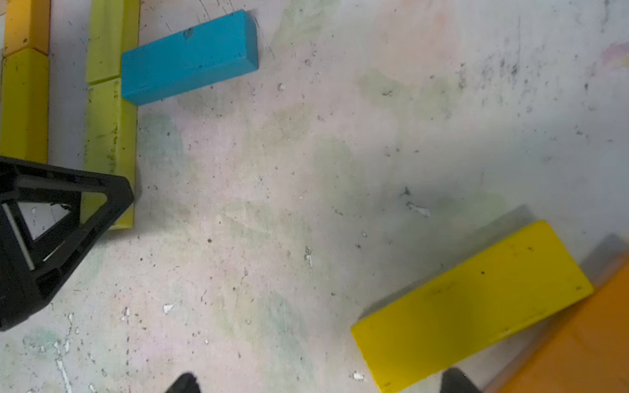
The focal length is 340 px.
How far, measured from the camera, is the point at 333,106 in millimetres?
186

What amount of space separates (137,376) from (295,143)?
158mm

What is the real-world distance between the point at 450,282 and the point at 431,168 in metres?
0.051

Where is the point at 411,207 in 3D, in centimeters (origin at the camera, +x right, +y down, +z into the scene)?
(4.7, 0.5, 16.7)

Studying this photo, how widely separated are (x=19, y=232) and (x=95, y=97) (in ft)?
0.352

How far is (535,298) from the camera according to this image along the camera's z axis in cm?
13.4

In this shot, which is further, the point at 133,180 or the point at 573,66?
the point at 133,180

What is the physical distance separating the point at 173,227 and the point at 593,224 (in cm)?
21.2

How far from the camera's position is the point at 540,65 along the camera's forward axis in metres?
0.156

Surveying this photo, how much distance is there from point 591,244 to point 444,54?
4.00 inches

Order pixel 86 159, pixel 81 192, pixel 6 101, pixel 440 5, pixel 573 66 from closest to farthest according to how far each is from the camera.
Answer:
pixel 573 66 < pixel 440 5 < pixel 81 192 < pixel 86 159 < pixel 6 101

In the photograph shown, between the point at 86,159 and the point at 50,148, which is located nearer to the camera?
the point at 86,159

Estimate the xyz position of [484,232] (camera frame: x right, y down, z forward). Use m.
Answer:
(0.076, 0.015, 0.156)

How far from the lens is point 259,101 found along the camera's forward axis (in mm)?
201

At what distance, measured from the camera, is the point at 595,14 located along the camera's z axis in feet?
0.500

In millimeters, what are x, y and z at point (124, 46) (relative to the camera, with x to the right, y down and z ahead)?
(-127, -94, 225)

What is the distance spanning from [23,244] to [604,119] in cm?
25.5

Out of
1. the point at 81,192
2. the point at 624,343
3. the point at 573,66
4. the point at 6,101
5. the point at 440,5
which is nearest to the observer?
the point at 624,343

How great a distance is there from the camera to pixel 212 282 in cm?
19.5

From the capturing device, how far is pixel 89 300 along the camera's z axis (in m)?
0.223

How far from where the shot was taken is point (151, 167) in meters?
0.221

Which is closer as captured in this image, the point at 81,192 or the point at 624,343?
the point at 624,343

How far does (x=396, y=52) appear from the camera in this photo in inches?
7.03
